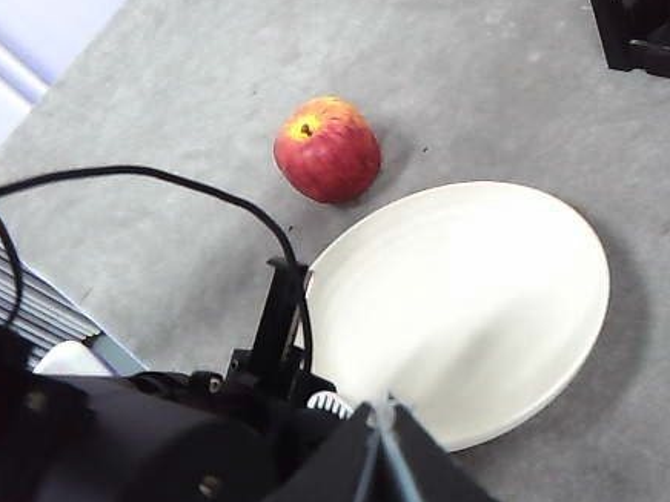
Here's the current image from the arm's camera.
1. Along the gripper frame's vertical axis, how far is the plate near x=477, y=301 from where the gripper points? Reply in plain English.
You'd move 3.9 inches down.
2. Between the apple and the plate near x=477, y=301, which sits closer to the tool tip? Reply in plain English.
closer: the plate
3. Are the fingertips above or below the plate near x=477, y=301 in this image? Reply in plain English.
The fingertips appear below the plate near x=477, y=301 in the image.
